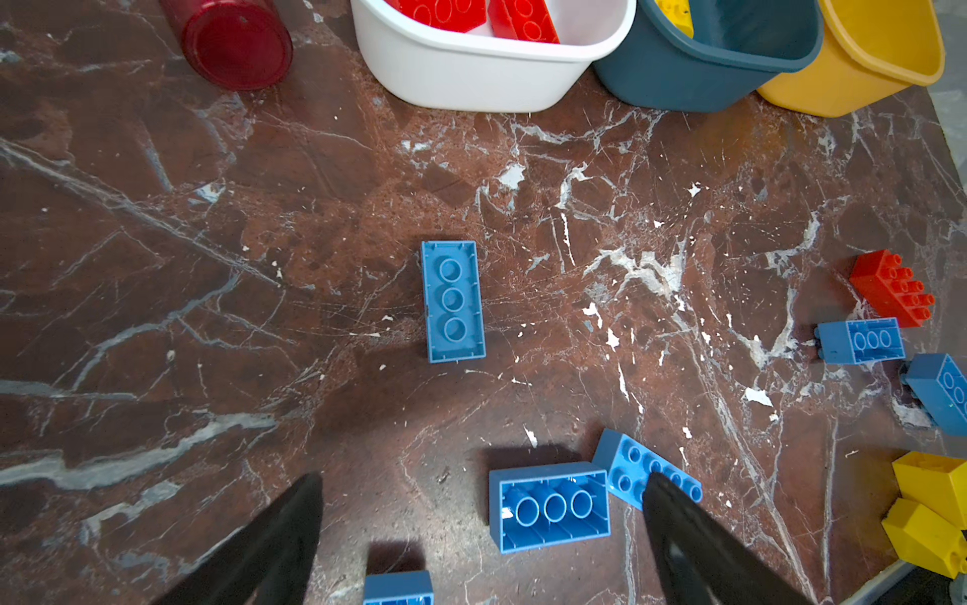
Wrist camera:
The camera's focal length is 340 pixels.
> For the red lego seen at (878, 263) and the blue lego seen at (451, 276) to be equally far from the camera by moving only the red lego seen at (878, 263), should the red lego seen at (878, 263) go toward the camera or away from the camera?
toward the camera
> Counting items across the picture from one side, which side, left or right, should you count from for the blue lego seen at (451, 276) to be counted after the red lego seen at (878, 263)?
right
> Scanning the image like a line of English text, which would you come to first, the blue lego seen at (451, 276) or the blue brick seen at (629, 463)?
the blue lego
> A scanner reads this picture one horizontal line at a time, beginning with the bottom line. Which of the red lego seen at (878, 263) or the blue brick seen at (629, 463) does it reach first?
the blue brick
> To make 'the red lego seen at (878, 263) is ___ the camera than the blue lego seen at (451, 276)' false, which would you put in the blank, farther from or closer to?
closer to
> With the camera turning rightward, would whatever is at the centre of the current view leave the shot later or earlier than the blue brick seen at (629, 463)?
earlier
